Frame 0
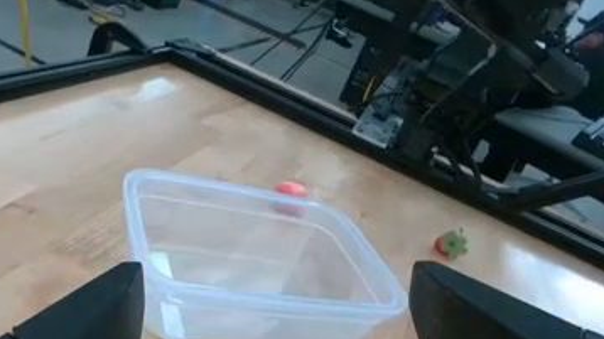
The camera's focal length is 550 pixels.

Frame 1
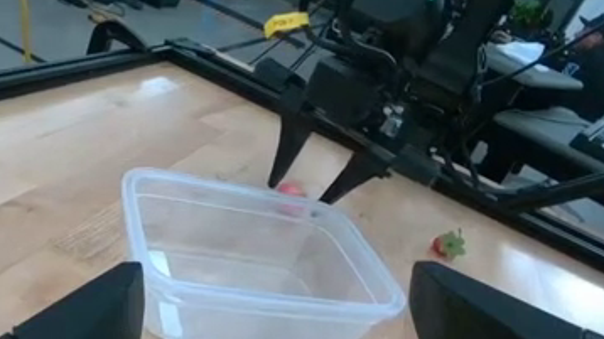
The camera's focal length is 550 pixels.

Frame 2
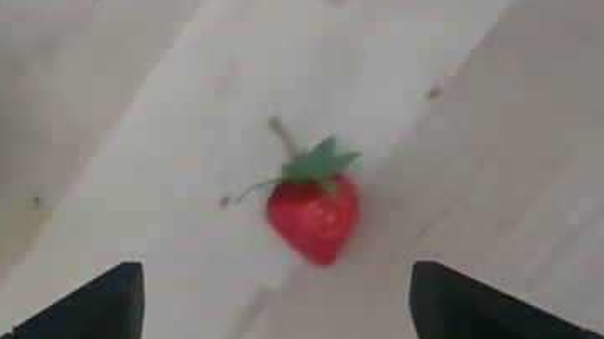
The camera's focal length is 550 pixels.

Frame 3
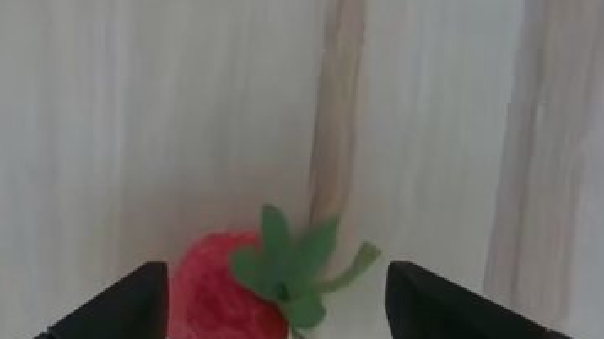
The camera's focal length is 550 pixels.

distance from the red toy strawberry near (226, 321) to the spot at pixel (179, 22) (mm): 73
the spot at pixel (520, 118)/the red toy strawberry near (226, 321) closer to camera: red toy strawberry near (226, 321)
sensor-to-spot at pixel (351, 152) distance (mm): 140
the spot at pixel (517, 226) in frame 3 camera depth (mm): 146
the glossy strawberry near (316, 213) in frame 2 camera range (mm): 180
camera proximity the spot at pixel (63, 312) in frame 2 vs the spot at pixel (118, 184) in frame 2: spot at pixel (63, 312) in frame 2
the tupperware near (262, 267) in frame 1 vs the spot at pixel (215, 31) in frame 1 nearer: tupperware near (262, 267) in frame 1
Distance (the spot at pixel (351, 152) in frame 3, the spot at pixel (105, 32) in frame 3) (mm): 68
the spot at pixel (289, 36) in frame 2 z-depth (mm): 210
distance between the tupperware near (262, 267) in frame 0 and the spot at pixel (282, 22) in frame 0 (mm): 4059
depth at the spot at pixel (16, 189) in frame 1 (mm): 365
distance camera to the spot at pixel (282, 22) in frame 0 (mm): 4281
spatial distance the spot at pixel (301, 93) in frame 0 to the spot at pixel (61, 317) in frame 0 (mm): 772
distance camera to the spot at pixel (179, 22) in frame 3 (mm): 133
